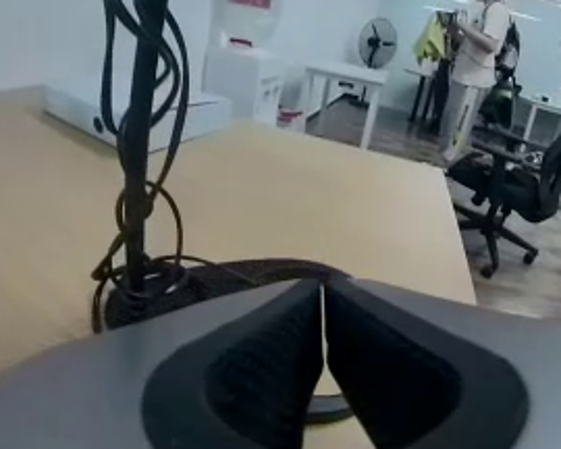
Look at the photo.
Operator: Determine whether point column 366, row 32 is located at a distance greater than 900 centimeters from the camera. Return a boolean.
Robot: False
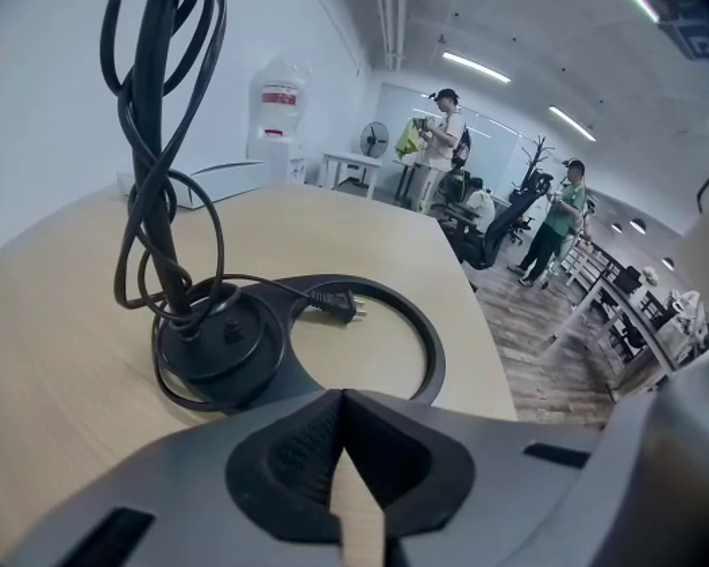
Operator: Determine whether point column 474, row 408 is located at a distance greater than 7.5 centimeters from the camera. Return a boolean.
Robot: True
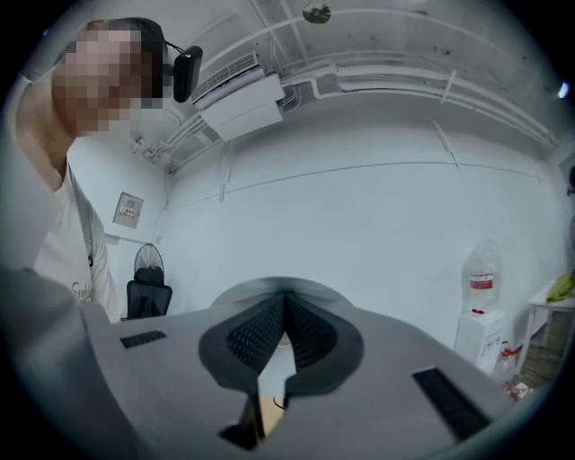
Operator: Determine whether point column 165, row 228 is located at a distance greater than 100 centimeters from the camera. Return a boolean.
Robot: True
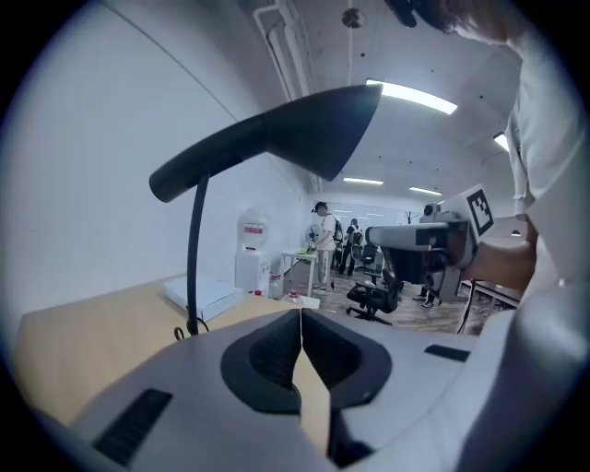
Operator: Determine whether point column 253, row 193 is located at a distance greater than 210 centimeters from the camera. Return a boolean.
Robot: False
